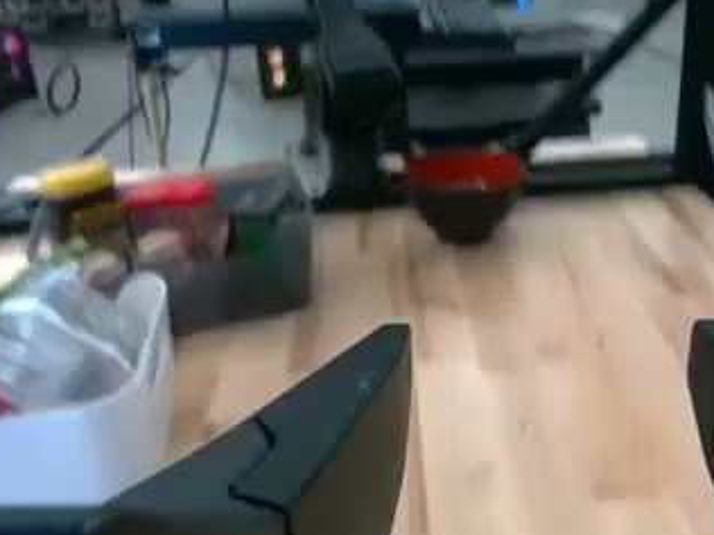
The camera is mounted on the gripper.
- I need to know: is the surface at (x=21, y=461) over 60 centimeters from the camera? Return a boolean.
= False
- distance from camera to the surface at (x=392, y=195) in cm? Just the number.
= 77.8
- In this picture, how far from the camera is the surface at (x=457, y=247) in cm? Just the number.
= 67.8
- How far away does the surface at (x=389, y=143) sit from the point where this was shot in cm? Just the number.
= 88.8
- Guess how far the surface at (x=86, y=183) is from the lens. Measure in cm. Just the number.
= 57.7
